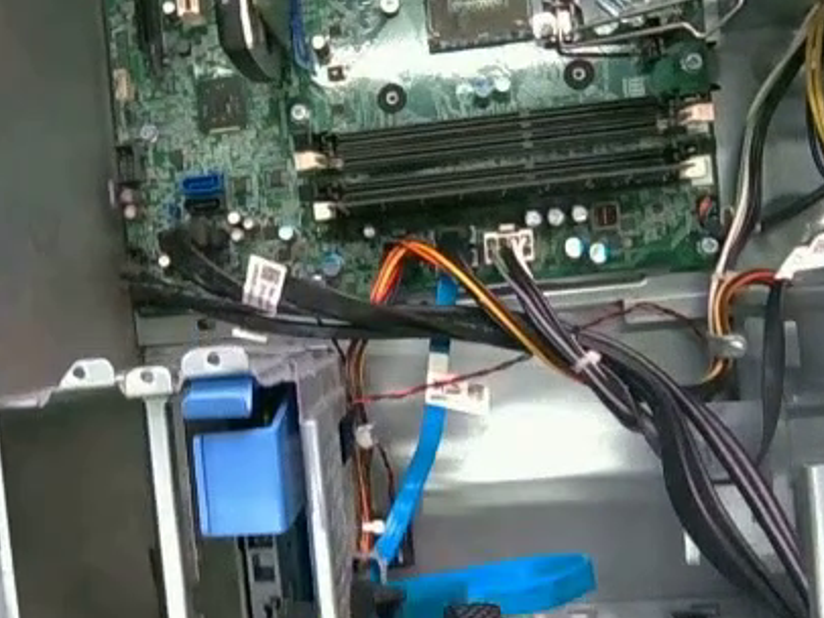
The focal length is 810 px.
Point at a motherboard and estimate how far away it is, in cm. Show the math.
Location: (381, 37)
Endpoints: (112, 66), (708, 48)
Size in the image = sqrt((708 - 112)^2 + (66 - 48)^2) = 596 px
Physical size ≈ 24.4 cm
Depth = focal length * physical size / size in the image = 810 * 24.4 / 596 = 33.2 cm
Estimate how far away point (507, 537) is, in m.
0.352
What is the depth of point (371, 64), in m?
0.333
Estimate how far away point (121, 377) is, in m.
0.208
